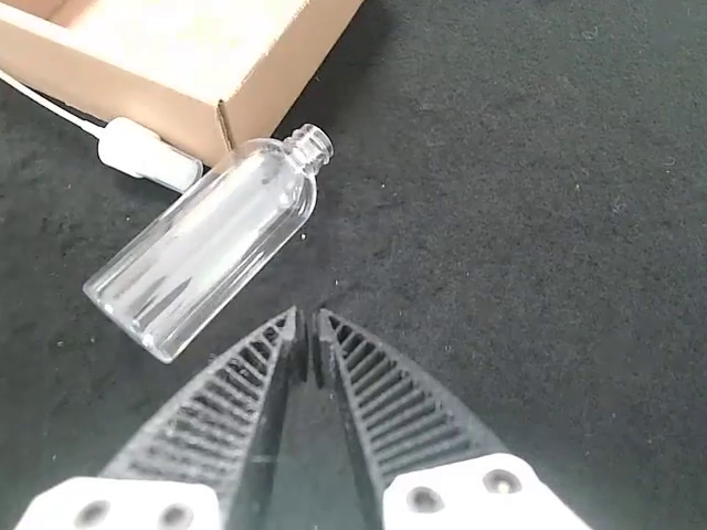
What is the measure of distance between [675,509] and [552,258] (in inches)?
3.79

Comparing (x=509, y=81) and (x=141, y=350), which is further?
(x=509, y=81)

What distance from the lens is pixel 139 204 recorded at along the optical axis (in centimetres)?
21.6

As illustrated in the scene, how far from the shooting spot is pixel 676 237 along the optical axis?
0.21 metres

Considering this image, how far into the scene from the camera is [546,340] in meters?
0.19

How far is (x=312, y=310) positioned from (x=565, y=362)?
9.7 cm

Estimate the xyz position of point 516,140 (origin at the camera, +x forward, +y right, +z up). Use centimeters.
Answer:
(23.0, 7.8, 5.4)

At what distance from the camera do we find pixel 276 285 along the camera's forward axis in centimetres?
20.1

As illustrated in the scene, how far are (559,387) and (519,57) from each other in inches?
6.37

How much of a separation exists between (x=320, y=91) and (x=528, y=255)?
123 millimetres

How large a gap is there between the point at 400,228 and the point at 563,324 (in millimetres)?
74

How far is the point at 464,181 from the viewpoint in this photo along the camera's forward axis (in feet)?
0.72

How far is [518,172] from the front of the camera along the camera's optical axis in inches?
8.78

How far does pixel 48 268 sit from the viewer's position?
203 millimetres

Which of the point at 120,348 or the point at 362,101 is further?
the point at 362,101

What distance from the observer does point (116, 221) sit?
213 millimetres

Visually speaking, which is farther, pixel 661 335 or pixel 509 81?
pixel 509 81

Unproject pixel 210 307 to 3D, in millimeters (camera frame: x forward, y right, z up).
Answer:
(174, -47, -17)

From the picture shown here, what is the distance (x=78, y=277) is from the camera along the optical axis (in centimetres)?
20.2

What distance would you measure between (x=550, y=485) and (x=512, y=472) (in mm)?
107

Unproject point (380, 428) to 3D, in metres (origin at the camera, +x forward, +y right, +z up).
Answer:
(0.095, 0.006, -0.032)
